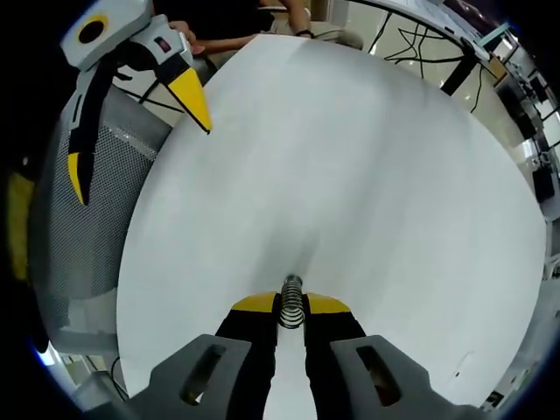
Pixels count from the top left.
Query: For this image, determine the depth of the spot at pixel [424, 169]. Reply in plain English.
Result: About 17.7 cm from the camera.
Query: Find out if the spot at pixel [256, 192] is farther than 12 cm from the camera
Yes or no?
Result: Yes.
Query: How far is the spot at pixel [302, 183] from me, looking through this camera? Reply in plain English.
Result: Close to 18.1 cm.
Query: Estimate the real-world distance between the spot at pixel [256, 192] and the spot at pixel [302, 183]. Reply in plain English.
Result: Roughly 4.6 cm in a straight line.
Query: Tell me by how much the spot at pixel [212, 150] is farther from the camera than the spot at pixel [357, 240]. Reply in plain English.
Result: About 2.6 cm.
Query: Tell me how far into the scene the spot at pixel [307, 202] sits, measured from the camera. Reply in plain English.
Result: It's 17.7 cm away.
